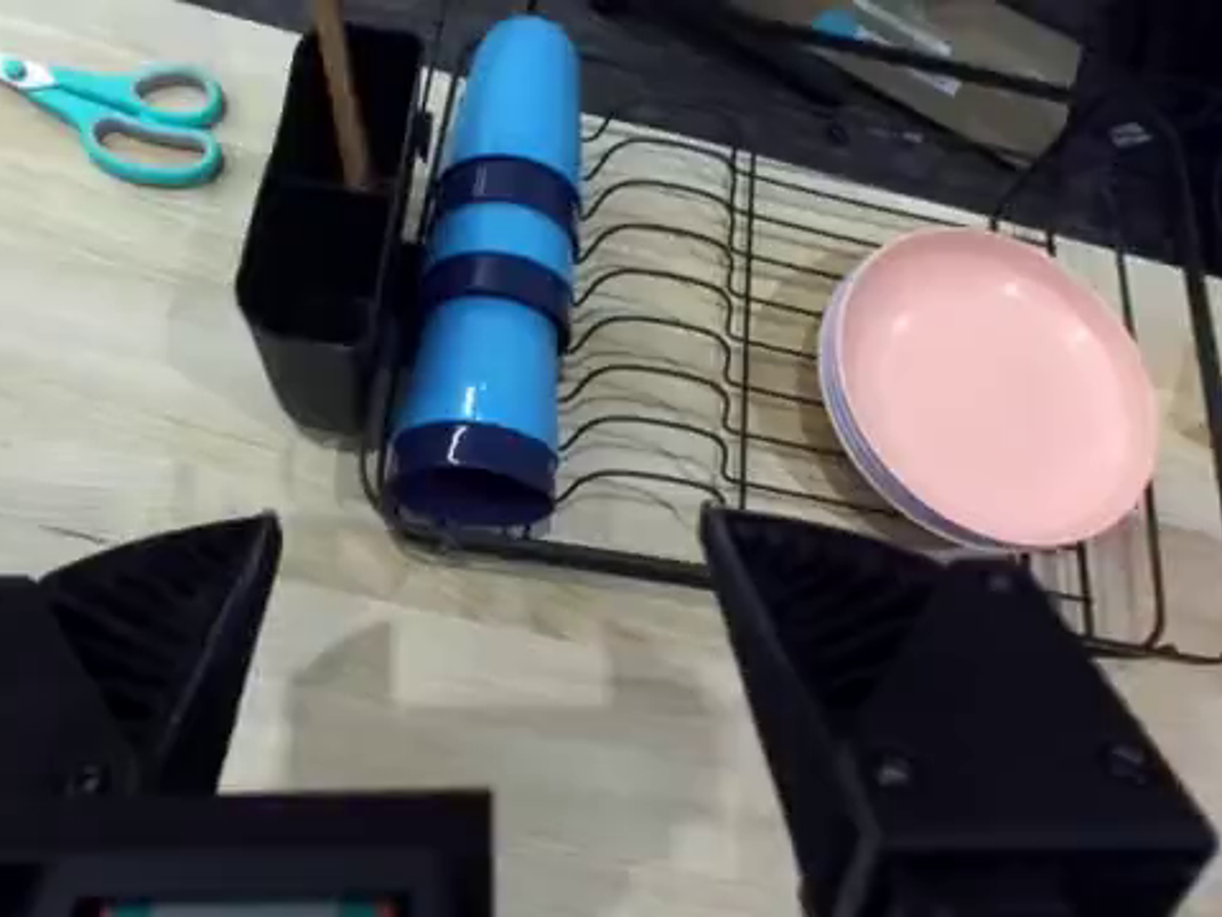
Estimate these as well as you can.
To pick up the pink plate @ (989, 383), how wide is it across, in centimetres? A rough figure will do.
18cm
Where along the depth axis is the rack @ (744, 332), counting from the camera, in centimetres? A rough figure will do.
52cm
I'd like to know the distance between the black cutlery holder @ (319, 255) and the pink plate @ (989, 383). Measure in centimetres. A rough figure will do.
36cm
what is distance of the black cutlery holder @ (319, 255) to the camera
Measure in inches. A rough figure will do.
16in
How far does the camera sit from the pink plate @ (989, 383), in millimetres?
498mm
